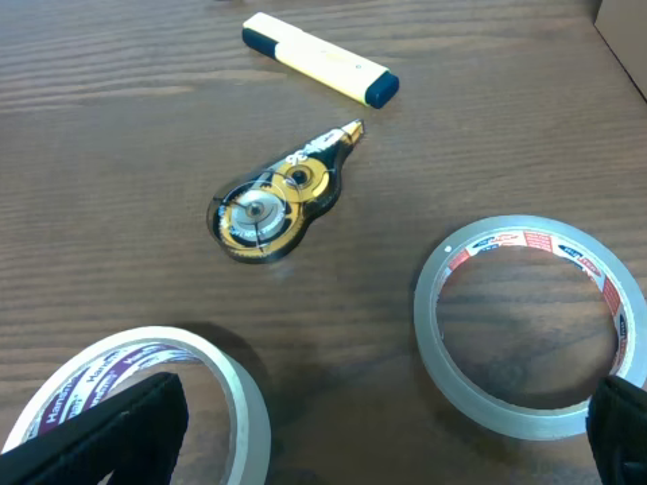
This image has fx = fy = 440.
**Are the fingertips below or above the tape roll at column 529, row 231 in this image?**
The fingertips appear below the tape roll at column 529, row 231 in the image.

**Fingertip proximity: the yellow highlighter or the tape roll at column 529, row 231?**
the tape roll

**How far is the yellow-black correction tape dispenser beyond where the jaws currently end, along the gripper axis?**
Looks like 5.1 inches.

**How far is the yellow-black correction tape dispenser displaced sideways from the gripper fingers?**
It comes to 2.3 inches left.

